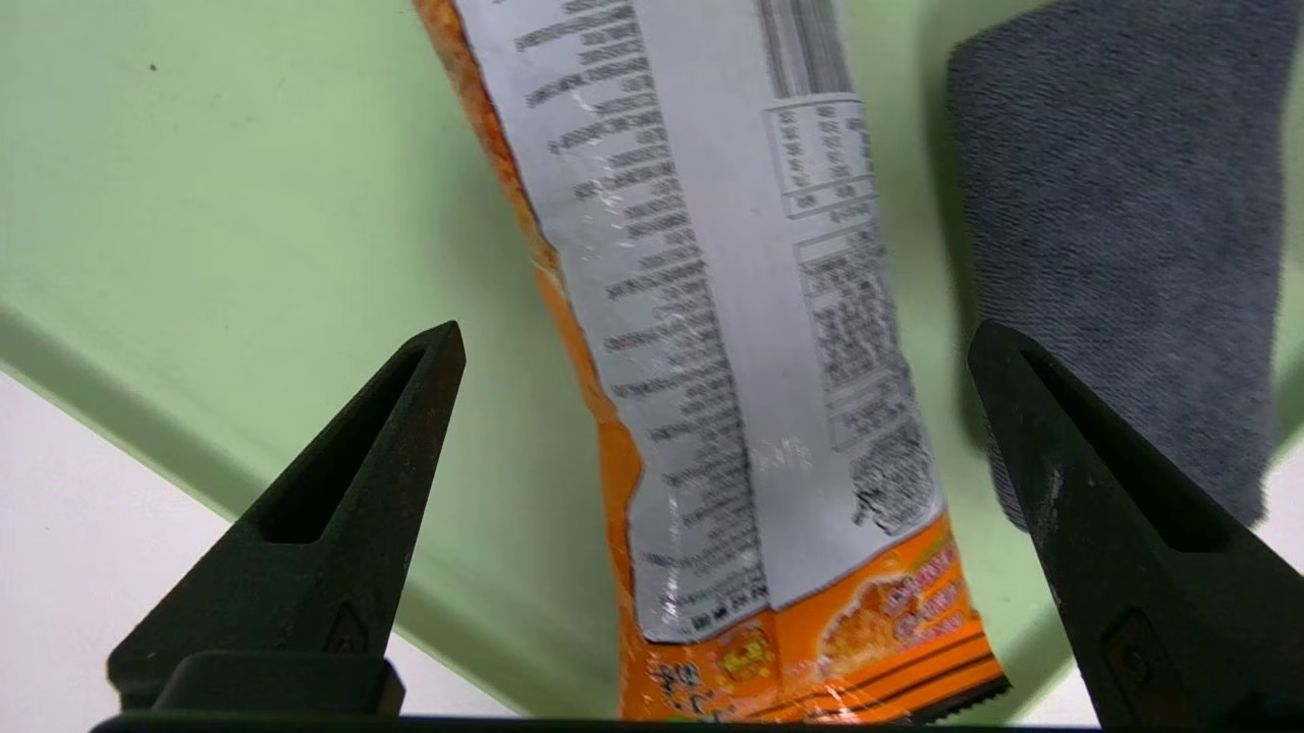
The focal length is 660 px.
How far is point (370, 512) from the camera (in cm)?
8.1
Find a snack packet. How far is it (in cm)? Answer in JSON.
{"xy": [667, 113], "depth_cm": 11.5}
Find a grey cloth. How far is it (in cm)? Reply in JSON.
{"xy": [1116, 95], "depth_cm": 12.4}
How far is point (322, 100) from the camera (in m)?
0.170
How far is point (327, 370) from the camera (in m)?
0.183
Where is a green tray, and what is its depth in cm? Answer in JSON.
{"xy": [256, 217], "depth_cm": 17.6}
